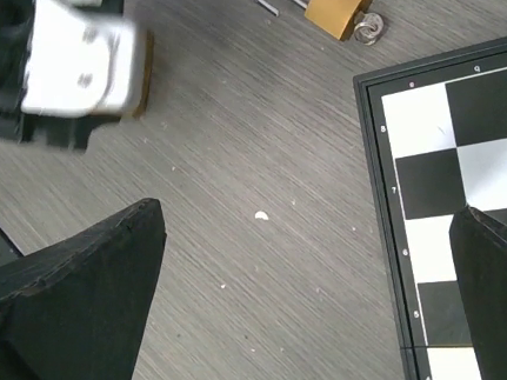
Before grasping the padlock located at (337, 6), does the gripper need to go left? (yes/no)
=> no
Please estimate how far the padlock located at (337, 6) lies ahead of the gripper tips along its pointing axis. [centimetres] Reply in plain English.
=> Counting only the direction the gripper points, the padlock located at (337, 6) is ahead of the jaw tips by 18.3 centimetres.
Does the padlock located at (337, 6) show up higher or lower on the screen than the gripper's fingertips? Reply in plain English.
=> The padlock located at (337, 6) is higher in the frame.
